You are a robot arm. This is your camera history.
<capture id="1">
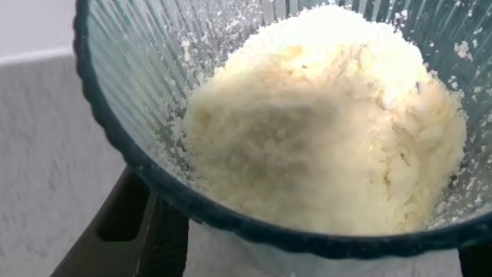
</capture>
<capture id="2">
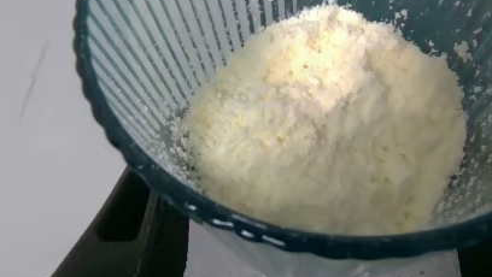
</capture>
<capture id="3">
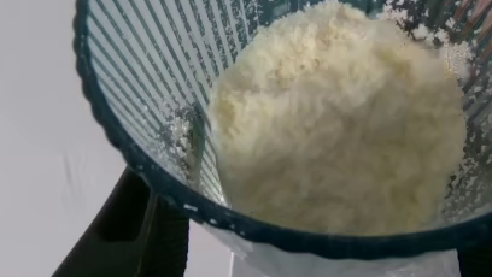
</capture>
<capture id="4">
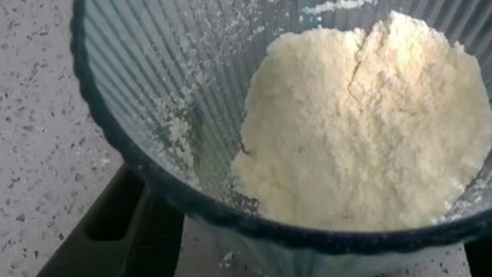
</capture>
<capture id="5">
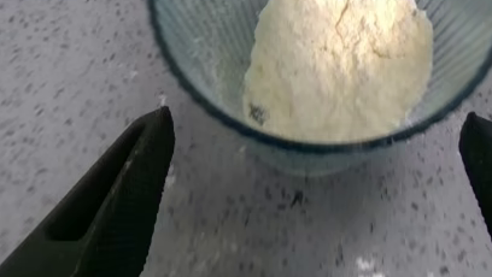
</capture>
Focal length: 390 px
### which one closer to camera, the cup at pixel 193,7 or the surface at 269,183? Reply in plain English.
The cup at pixel 193,7, by the look of it.

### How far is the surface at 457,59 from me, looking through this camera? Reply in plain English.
It's 9.9 centimeters away.

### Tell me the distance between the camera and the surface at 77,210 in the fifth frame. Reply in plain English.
Around 8.5 centimeters.

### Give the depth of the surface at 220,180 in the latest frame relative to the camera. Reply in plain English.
Somewhere near 19.1 centimeters.

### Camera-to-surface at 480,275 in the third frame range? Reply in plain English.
Approximately 8.5 centimeters.

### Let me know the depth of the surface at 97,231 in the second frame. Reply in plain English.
I'd say 8.3 centimeters.

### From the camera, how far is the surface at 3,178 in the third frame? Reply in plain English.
44.1 centimeters.

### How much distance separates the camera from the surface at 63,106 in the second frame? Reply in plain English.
About 41.2 centimeters.

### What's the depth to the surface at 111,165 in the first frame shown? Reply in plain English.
Roughly 35.9 centimeters from the viewpoint.

